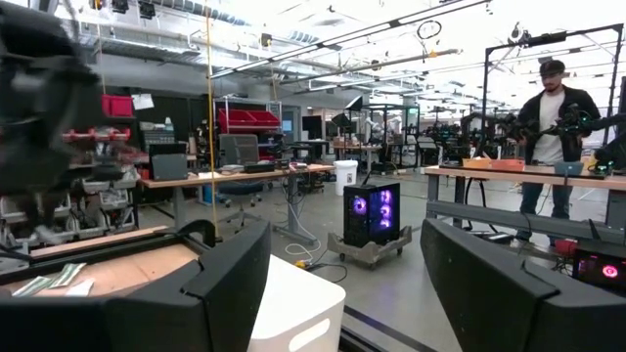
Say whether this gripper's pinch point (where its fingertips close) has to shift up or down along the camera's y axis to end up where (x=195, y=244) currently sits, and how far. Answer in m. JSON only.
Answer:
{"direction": "down", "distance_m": 0.147}

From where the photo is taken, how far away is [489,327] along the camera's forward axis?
71 mm

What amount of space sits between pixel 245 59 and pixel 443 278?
5220 mm

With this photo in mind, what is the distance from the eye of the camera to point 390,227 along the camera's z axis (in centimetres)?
250.3

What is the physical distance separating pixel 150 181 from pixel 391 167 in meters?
3.61

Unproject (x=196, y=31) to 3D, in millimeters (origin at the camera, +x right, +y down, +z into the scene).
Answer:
(-1587, -1958, 4236)

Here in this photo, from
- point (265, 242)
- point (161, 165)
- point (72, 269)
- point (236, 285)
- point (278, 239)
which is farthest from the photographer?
point (278, 239)

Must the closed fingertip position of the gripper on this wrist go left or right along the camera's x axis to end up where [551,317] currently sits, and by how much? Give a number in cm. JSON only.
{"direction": "right", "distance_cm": 3.1}

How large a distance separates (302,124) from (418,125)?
1.69 metres

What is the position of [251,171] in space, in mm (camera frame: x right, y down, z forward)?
(-478, -43, 2441)

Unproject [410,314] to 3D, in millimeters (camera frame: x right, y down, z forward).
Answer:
(544, 775, 1781)

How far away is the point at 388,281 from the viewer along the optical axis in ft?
7.13

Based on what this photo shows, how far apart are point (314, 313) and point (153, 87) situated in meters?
4.98

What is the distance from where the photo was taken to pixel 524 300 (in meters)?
0.06

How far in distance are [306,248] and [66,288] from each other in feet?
7.33

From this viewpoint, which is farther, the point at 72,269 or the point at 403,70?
the point at 403,70

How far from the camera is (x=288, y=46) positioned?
4.89m

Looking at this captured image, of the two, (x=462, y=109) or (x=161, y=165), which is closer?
(x=161, y=165)

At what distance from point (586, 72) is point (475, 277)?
5449mm

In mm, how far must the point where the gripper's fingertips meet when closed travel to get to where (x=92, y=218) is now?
1953

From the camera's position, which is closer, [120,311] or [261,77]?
[120,311]

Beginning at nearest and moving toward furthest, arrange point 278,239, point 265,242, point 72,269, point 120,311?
point 120,311 < point 265,242 < point 72,269 < point 278,239

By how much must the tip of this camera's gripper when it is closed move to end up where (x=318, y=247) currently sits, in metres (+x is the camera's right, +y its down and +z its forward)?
(0.027, 0.594, 2.641)

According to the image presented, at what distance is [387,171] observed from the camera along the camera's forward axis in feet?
15.69

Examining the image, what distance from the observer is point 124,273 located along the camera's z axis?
65.0cm

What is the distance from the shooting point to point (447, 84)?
16.274 feet

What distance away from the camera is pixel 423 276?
7.319 ft
